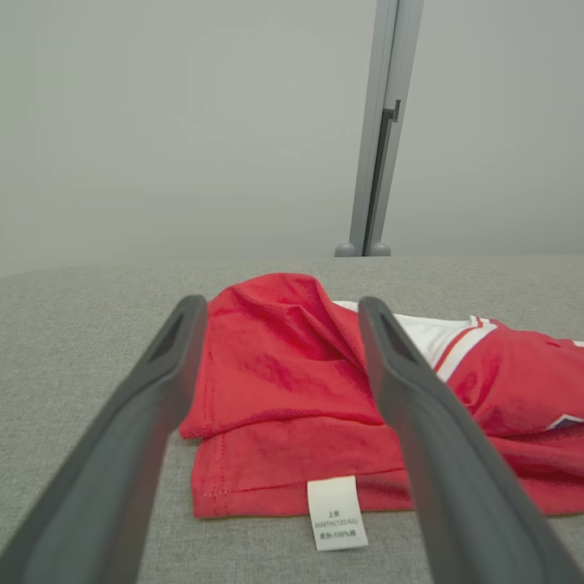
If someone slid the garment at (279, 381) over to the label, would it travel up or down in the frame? down
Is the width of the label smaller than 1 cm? No.
